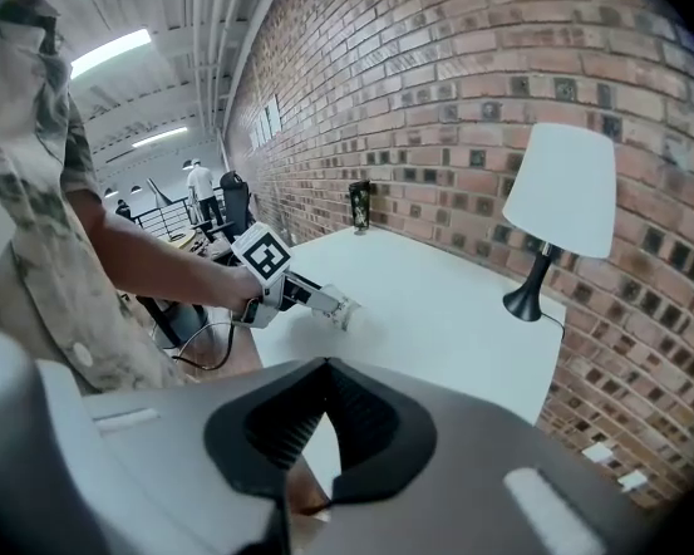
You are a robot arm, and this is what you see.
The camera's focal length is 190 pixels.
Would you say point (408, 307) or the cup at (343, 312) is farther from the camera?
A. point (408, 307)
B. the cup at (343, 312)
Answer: A
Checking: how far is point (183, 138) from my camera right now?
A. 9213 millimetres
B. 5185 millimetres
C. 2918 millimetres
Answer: C
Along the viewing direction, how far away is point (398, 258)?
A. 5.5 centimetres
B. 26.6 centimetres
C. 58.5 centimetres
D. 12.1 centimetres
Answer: C
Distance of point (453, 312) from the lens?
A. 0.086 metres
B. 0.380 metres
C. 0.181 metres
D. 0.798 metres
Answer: B
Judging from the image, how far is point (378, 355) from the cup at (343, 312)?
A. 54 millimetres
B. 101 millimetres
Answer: B
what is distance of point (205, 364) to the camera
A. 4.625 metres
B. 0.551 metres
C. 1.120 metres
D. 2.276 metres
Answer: C
